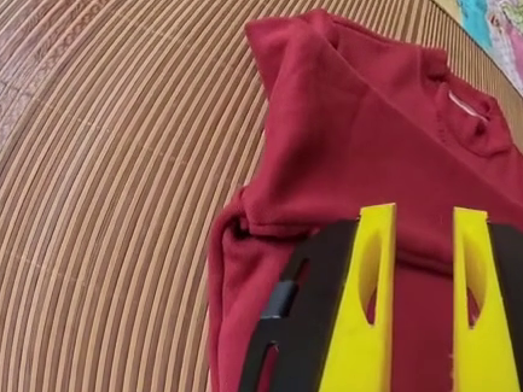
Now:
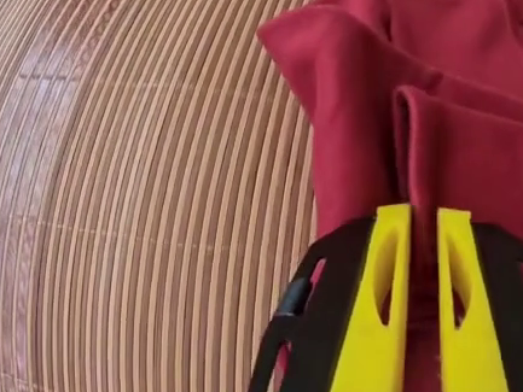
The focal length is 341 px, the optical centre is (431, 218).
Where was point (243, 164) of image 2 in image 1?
[212, 109]
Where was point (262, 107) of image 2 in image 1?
[235, 77]
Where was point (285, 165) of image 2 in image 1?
[241, 119]
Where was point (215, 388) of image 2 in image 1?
[144, 266]
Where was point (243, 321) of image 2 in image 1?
[183, 217]
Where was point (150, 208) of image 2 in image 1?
[135, 115]
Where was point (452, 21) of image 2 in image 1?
[378, 61]
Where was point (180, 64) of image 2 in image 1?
[184, 26]
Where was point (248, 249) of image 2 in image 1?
[201, 166]
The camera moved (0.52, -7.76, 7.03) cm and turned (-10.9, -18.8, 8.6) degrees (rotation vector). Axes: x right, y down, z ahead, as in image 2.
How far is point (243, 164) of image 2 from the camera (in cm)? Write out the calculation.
Match in image 1: (212, 109)
Lens distortion: too large to triangulate
Estimated depth: about 17.9 cm
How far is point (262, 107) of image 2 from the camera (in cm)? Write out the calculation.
Match in image 1: (235, 77)
Lens distortion: too large to triangulate
Estimated depth: about 18.9 cm
